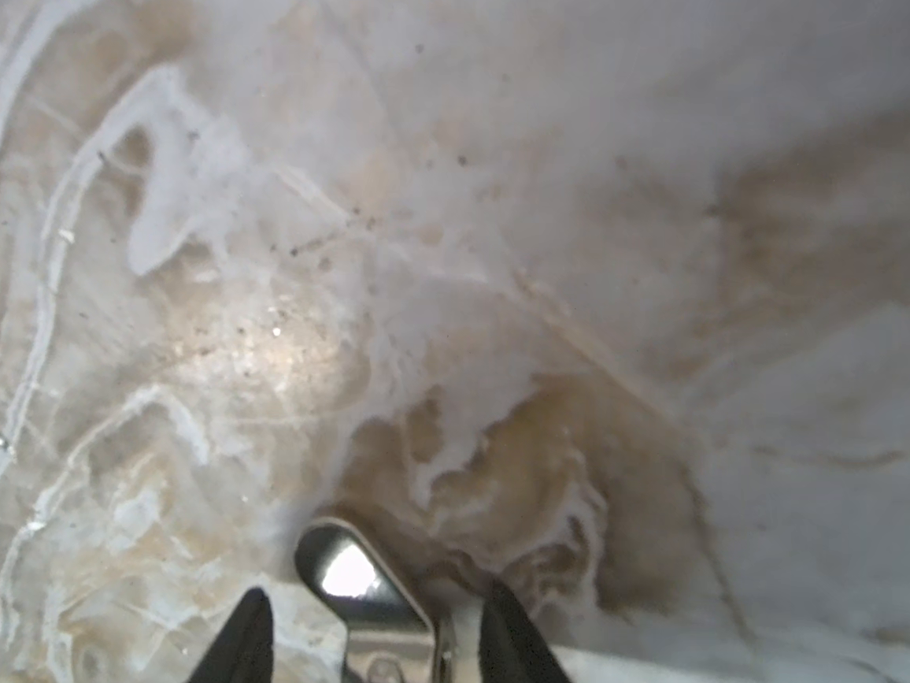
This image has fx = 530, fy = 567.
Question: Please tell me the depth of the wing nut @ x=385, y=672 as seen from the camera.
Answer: Approx. 9.1cm.

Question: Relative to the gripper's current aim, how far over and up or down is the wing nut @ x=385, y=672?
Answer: 0.1cm right, 0.4cm down.

